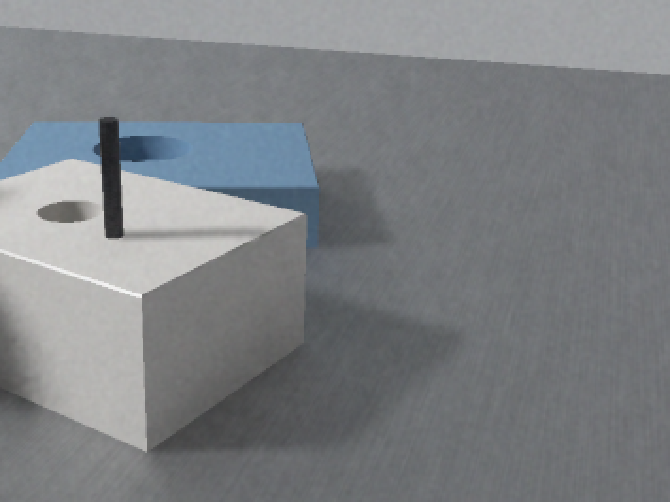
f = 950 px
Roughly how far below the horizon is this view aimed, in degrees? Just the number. 22
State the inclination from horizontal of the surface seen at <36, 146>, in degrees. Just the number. 0
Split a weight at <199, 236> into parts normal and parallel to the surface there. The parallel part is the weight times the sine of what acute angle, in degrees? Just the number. 0
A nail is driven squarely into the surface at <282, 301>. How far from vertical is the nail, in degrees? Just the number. 90
